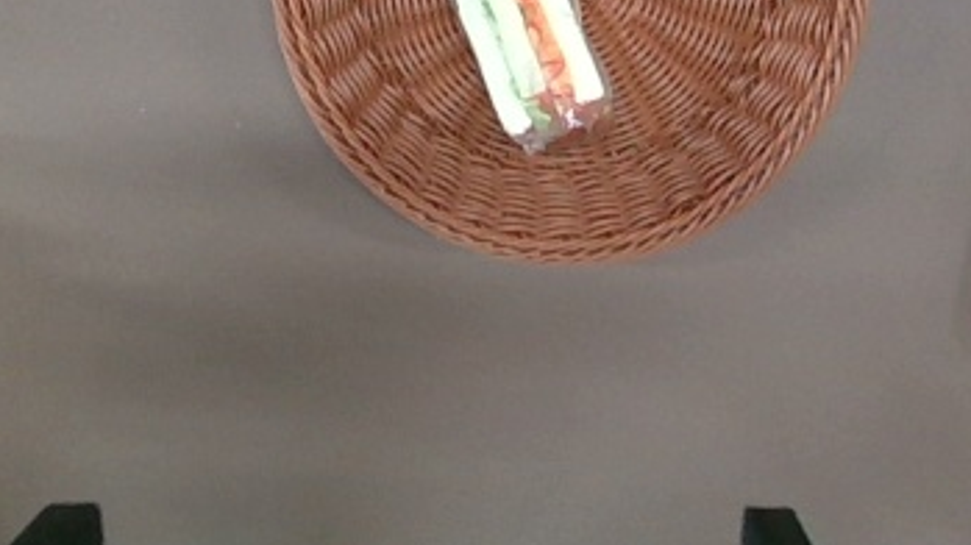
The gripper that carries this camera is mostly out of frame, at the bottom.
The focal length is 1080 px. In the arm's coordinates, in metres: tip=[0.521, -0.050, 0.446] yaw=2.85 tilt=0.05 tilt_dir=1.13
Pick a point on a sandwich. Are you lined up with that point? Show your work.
Sandwich: at (510, 4)
Where the gripper would land: (489, 103)
Gap right in the image ≈ 0.013 m
Gap up in the image ≈ 0.058 m
Image right, in the arm's axes = (cos(yaw), sin(yaw)) = (cos(2.85), sin(2.85)) = (-0.958, 0.287)
Image up, in the arm's axes = (-sin(yaw), cos(yaw)) = (-0.287, -0.958)
Move = gap right · image right + gap up · image up = 0.013 · (-0.958, 0.287) + 0.058 · (-0.287, -0.958) = (-0.029, -0.052) m
Goal = tip + move = (0.521, -0.050) + (-0.029, -0.052) = (0.492, -0.102) m
Distance to move = √((-0.029)² + (-0.052)²) = 0.060 m
Lined up (within 0.02 m)? 0.060 ≥ 0.02, so no
